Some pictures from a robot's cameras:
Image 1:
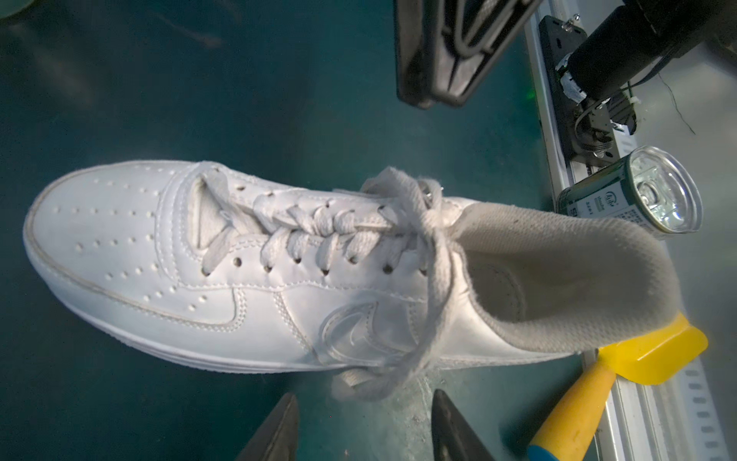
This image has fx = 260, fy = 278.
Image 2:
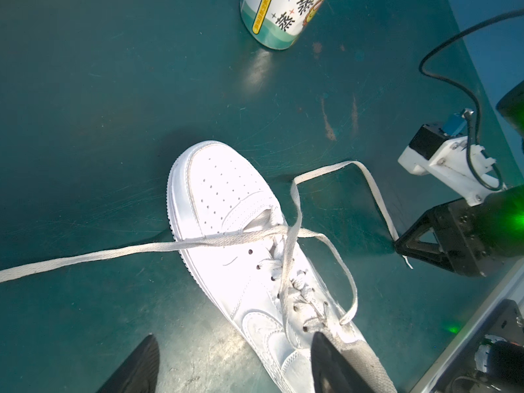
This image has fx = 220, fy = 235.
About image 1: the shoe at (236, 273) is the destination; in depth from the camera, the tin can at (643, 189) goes closer
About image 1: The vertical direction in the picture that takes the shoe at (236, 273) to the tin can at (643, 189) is up.
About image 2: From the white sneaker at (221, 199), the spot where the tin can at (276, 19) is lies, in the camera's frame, 5 centimeters to the right, 18 centimeters up and 5 centimeters forward.
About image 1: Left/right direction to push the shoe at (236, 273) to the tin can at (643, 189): right.
